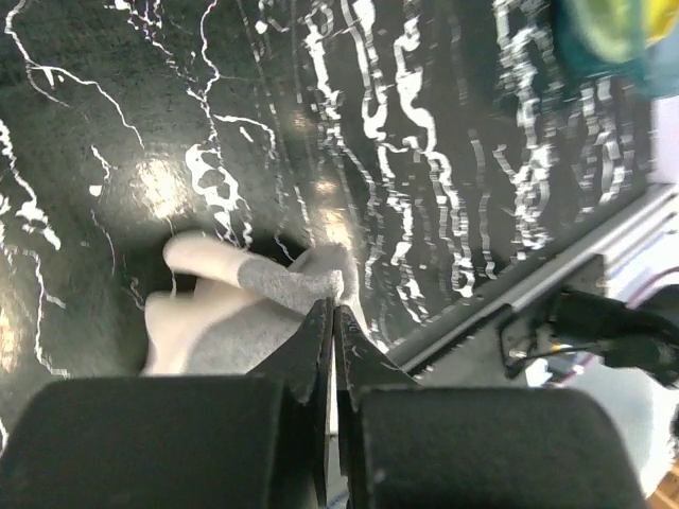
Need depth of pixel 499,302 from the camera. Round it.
43 centimetres.
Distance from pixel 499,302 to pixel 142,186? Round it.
35 centimetres.
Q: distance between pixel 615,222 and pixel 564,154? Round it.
16 centimetres.
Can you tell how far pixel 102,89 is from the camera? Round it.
21 centimetres.
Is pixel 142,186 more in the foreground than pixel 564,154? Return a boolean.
True
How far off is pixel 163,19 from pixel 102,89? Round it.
5 centimetres.
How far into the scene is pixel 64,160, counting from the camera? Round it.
21 centimetres.
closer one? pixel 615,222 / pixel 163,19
Pixel 163,19.
